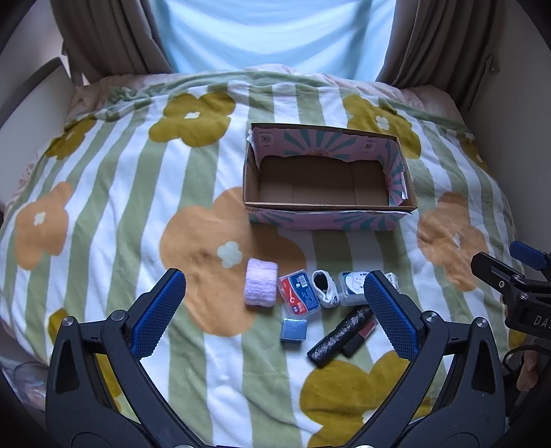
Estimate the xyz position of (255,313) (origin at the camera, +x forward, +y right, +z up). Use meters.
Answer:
(0.329, -0.035, -0.170)

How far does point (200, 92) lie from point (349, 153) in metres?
0.503

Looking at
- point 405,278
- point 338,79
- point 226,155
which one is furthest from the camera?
point 338,79

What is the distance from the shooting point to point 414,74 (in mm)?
661

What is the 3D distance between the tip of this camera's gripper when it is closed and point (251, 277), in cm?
21.6

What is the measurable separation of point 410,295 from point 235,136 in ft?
1.766

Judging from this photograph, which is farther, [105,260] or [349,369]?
[105,260]

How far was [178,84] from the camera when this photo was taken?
0.631 m

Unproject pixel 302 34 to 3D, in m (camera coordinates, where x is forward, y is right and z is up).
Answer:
(0.728, 0.126, 0.824)

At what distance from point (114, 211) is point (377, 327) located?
600 millimetres

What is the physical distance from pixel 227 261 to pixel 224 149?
26.8 centimetres

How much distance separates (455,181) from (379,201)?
27.6 centimetres

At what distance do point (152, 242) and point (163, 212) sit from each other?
6.9 cm

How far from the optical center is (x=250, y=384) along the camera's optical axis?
24.4 cm

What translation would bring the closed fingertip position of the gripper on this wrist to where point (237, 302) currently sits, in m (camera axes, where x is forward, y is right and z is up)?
(0.206, -0.065, -0.119)

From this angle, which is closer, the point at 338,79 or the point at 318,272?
the point at 318,272

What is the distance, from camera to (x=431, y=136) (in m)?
0.524

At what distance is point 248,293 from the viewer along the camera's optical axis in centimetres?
32.0

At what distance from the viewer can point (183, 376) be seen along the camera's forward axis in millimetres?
245

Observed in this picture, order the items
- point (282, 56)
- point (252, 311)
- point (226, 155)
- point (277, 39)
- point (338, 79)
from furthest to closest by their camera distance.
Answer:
point (282, 56)
point (277, 39)
point (338, 79)
point (226, 155)
point (252, 311)

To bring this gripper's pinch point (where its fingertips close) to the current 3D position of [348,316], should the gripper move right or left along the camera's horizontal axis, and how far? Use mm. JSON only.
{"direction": "right", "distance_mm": 126}

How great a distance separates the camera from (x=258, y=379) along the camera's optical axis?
0.814ft

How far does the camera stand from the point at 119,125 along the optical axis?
1.833 ft

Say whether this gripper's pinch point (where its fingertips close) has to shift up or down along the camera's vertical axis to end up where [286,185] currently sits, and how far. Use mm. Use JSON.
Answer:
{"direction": "up", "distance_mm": 92}

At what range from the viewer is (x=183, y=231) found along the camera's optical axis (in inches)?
15.39

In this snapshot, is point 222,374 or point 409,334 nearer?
point 409,334

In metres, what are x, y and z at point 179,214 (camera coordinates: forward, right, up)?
(0.407, -0.197, -0.006)
